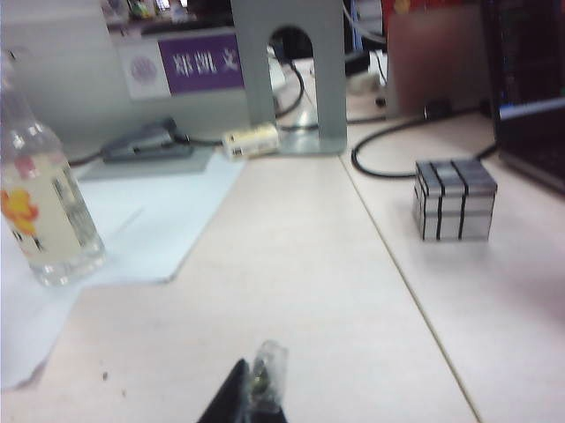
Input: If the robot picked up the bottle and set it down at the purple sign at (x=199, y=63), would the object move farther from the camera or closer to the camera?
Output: Farther.
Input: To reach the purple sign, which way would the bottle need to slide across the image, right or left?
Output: Right.
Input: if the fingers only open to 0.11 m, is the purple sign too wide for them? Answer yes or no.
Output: No.
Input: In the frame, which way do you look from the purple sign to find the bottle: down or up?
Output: Down.
